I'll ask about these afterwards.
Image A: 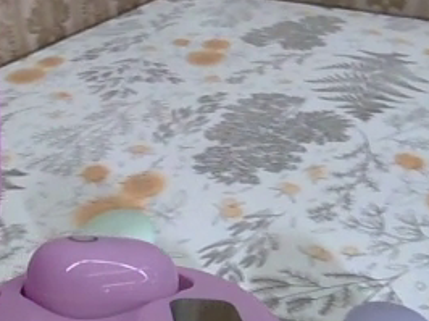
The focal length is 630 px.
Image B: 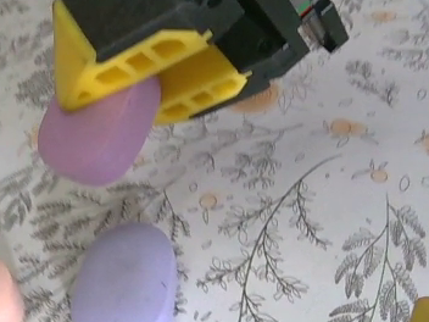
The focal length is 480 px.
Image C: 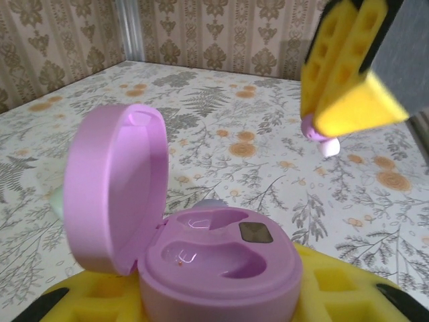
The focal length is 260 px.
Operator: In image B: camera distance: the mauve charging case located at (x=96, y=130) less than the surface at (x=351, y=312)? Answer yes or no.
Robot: yes
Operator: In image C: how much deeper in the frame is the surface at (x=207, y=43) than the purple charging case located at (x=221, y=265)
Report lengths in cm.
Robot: approximately 65.8 cm
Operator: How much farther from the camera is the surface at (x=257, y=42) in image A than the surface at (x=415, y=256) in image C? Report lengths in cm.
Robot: 43.6 cm
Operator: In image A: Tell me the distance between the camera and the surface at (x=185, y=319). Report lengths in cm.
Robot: approximately 7.4 cm
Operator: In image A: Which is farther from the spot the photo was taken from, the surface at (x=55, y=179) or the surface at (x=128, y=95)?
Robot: the surface at (x=128, y=95)
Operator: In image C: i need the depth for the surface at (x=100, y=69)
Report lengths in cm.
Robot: approximately 70.5 cm
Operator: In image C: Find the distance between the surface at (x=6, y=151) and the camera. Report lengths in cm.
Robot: approximately 37.9 cm
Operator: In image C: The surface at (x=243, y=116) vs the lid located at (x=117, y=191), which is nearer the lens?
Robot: the lid located at (x=117, y=191)
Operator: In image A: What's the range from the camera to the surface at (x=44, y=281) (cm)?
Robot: approximately 7.7 cm
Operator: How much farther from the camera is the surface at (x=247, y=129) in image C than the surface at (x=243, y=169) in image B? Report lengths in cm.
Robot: 17.1 cm
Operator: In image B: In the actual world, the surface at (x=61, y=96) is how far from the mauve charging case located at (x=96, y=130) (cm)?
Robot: approximately 1.9 cm
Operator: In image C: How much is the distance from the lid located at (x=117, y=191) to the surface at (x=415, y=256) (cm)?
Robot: approximately 28.9 cm
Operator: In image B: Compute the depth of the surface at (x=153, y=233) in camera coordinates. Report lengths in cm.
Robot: approximately 20.7 cm
